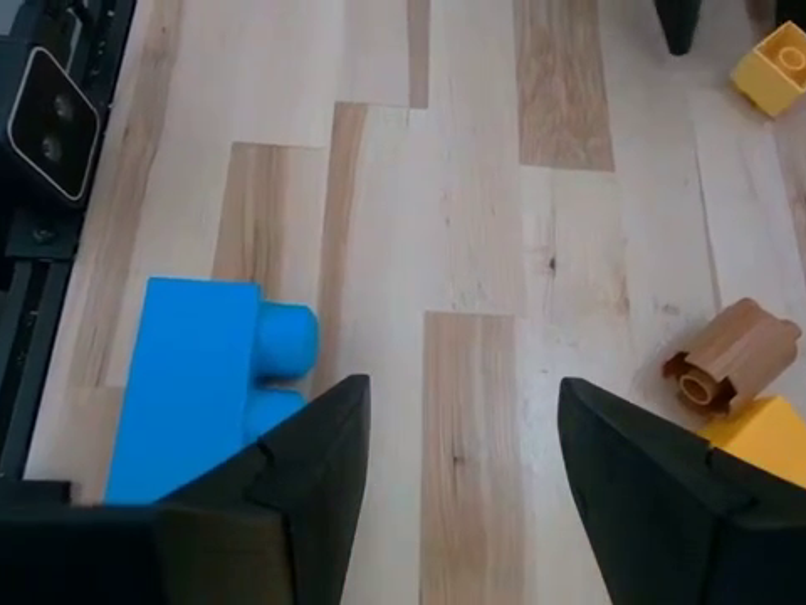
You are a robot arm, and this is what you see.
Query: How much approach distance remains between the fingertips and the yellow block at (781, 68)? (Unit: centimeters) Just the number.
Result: 19.6
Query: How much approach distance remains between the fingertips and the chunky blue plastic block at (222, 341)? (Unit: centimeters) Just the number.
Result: 7.0
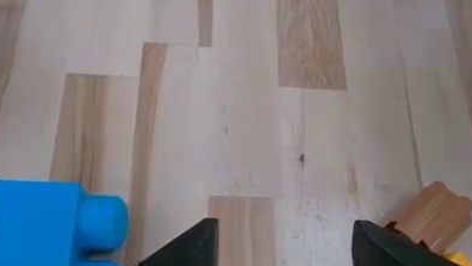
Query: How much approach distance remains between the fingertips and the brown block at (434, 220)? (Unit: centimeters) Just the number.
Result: 8.6
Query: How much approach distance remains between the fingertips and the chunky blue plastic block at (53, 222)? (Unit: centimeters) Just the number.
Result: 5.8
